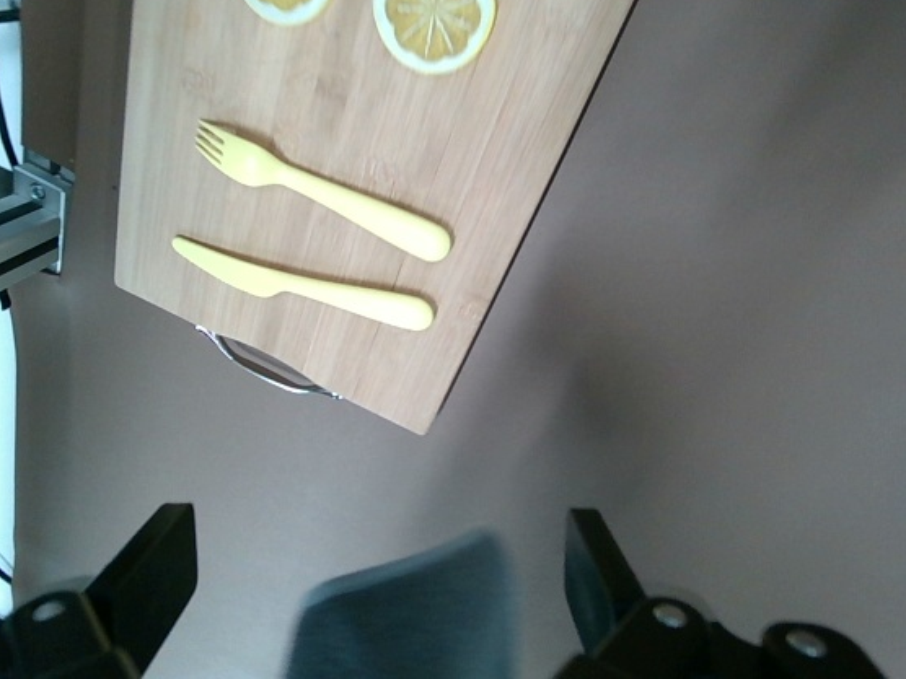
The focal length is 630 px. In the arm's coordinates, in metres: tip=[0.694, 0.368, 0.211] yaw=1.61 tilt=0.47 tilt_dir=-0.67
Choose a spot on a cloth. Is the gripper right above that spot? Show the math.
Cloth: pixel (401, 614)
Spot straight below the gripper: (520, 242)
Offset right in the image ~ -0.016 m
Offset up in the image ~ -0.109 m
Image right, in the arm's axes = (cos(yaw), sin(yaw)) = (cos(1.61), sin(1.61)) = (-0.039, 0.999)
Image up, in the arm's axes = (-sin(yaw), cos(yaw)) = (-0.999, -0.039)
Move = offset right * image right + offset up * image up = -0.016 * (-0.039, 0.999) + (-0.109) * (-0.999, -0.039) = (0.110, -0.012) m
Target = tip + move = (0.694, 0.368) + (0.110, -0.012) = (0.804, 0.356) m
Distance to move = sqrt(0.110**2 + (-0.012)**2) = 0.111 m
Lined up (within 0.02 m)? 0.111 >= 0.02, so no
